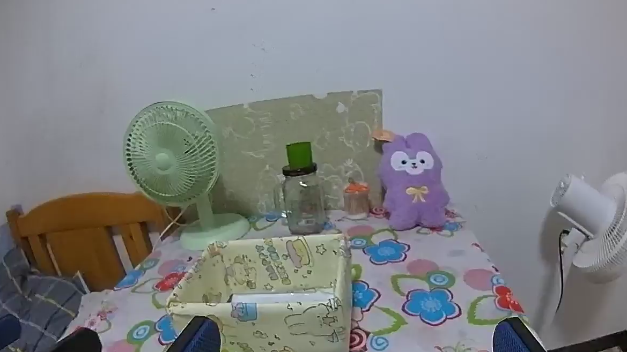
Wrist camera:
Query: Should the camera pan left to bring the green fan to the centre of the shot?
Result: yes
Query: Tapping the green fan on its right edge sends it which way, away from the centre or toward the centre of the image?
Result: away from the centre
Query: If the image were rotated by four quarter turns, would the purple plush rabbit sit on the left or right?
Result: right
